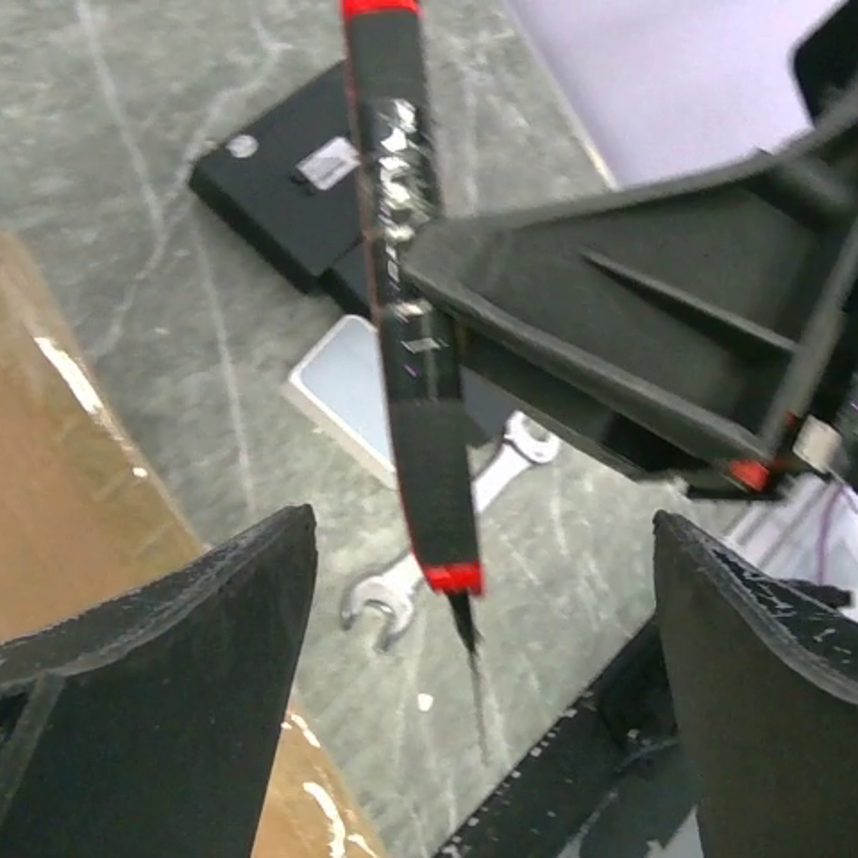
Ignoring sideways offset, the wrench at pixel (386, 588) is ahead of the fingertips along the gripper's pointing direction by 15 cm.
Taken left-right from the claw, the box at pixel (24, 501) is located 14 cm to the left.
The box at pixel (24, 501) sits 23 cm from the camera.
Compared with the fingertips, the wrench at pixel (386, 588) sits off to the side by 7 cm to the left.
